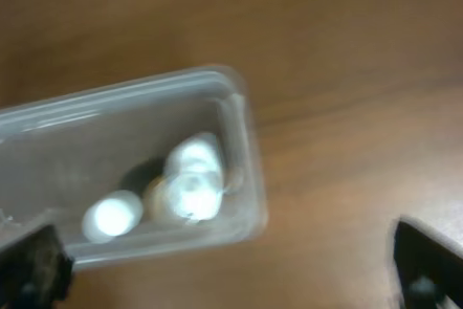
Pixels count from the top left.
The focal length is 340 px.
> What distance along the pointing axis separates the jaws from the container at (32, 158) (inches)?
about 10.1 in
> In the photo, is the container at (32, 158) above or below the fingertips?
above
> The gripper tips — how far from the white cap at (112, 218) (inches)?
about 8.4 in
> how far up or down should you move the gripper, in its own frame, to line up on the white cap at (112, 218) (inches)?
down: 4.9 in
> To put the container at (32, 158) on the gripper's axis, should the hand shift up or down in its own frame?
down
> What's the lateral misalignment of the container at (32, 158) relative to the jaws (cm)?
left: 20.5 cm
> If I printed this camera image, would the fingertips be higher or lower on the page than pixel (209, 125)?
lower
